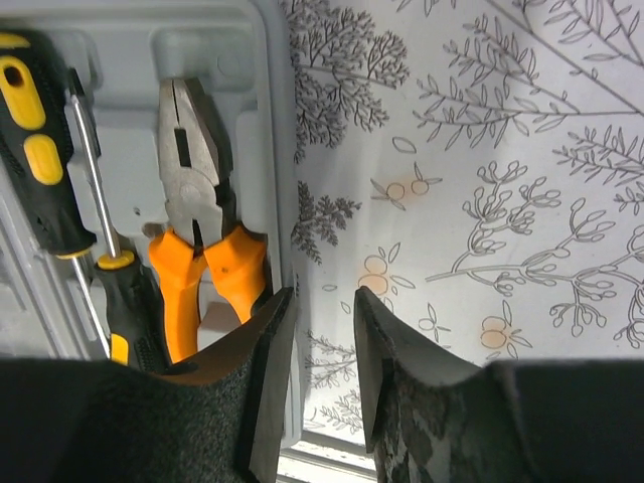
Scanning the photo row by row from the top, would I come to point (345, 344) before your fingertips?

No.

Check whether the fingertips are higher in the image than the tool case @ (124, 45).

No.

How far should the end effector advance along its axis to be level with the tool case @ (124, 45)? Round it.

2 in.

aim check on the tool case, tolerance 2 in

No.

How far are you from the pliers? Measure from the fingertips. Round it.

2 in.

